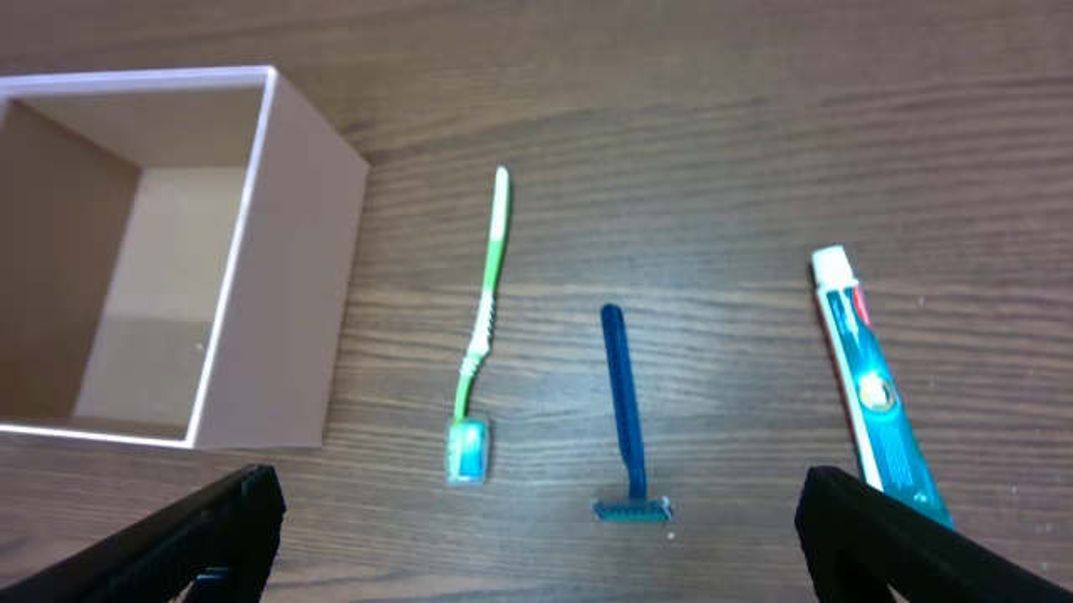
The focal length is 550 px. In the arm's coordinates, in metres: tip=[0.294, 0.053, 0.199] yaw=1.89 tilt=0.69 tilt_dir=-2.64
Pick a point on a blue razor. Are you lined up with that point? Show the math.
Blue razor: at (624, 417)
Spot straight below the gripper: (591, 459)
Offset right in the image ≈ 0.018 m
Offset up in the image ≈ 0.022 m
Image right, in the arm's axes = (cos(yaw), sin(yaw)) = (cos(1.89), sin(1.89)) = (-0.314, 0.949)
Image up, in the arm's axes = (-sin(yaw), cos(yaw)) = (-0.949, -0.314)
Move = offset right · image right + offset up · image up = 0.018 · (-0.314, 0.949) + 0.022 · (-0.949, -0.314) = (-0.027, 0.010) m
New position = tip + move = (0.294, 0.053) + (-0.027, 0.010) = (0.267, 0.063) m
Distance to move = √((-0.027)² + 0.010²) = 0.029 m
Lined up (within 0.02 m)? 0.029 ≥ 0.02, so no
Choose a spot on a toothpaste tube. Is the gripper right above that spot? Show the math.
Toothpaste tube: at (874, 394)
Spot straight below the gripper: (591, 459)
Offset right in the image ≈ 0.138 m
Offset up in the image ≈ 0.032 m
Image right, in the arm's axes = (cos(yaw), sin(yaw)) = (cos(1.89), sin(1.89)) = (-0.314, 0.949)
Image up, in the arm's axes = (-sin(yaw), cos(yaw)) = (-0.949, -0.314)
Move = offset right · image right + offset up · image up = 0.138 · (-0.314, 0.949) + 0.032 · (-0.949, -0.314) = (-0.074, 0.121) m
New position = tip + move = (0.294, 0.053) + (-0.074, 0.121) = (0.220, 0.174) m
Distance to move = √((-0.074)² + 0.121²) = 0.142 m
Lined up (within 0.02 m)? 0.142 ≥ 0.02, so no
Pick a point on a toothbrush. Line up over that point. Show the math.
Toothbrush: at (483, 327)
Spot straight below the gripper: (591, 459)
Offset right in the image ≈ -0.060 m
Offset up in the image ≈ 0.074 m
Image right, in the arm's axes = (cos(yaw), sin(yaw)) = (cos(1.89), sin(1.89)) = (-0.314, 0.949)
Image up, in the arm's axes = (-sin(yaw), cos(yaw)) = (-0.949, -0.314)
Move = offset right · image right + offset up · image up = -0.060 · (-0.314, 0.949) + 0.074 · (-0.949, -0.314) = (-0.051, -0.080) m
New position = tip + move = (0.294, 0.053) + (-0.051, -0.080) = (0.243, -0.027) m
Distance to move = √((-0.051)² + (-0.080)²) = 0.095 m
Already lined up (within 0.02 m)? 0.095 ≥ 0.02, so no
